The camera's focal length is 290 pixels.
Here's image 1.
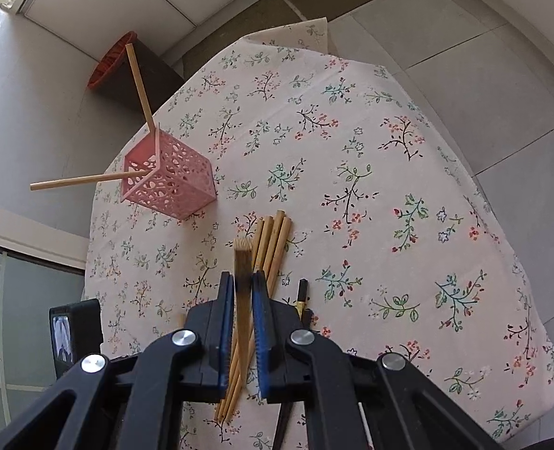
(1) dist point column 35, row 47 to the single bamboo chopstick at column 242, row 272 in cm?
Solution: 117.4
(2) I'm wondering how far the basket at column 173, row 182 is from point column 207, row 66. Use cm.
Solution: 26.4
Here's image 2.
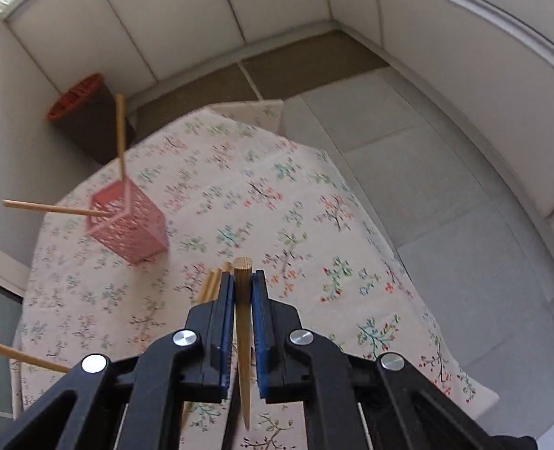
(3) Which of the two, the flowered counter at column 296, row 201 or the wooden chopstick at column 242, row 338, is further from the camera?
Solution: flowered counter
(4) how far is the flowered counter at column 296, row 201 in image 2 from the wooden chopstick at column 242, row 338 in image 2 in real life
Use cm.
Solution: 27.5
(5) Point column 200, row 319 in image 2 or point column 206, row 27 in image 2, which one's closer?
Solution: point column 200, row 319 in image 2
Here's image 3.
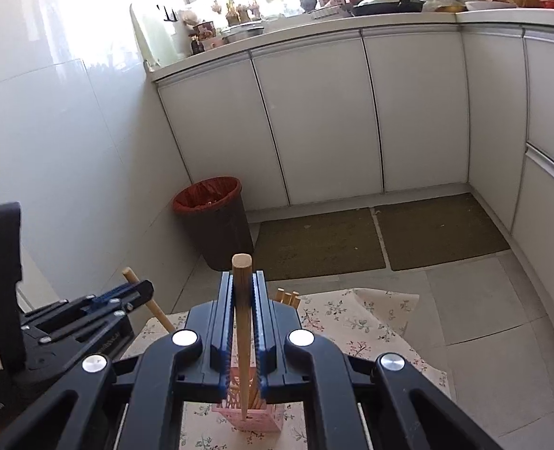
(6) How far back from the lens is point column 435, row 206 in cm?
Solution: 113.8
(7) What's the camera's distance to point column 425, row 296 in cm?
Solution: 79.9
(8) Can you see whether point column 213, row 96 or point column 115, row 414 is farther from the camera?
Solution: point column 213, row 96
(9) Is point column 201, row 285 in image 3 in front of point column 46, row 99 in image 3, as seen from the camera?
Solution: no
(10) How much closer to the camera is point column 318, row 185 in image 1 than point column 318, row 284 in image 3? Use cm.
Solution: 65.7
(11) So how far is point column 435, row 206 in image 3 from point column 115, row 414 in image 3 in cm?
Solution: 131.3
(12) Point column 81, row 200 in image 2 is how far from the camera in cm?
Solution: 50.1
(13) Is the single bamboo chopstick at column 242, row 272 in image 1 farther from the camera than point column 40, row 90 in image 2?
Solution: no
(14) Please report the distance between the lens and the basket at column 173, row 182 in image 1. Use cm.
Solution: 31.9
